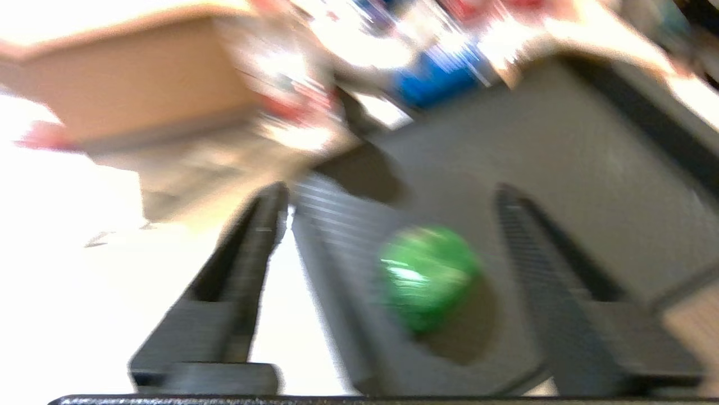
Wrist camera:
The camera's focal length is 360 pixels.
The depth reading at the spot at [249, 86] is 40.5 cm.
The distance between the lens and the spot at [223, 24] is 33.9 cm.
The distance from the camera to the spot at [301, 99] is 37.0 cm.
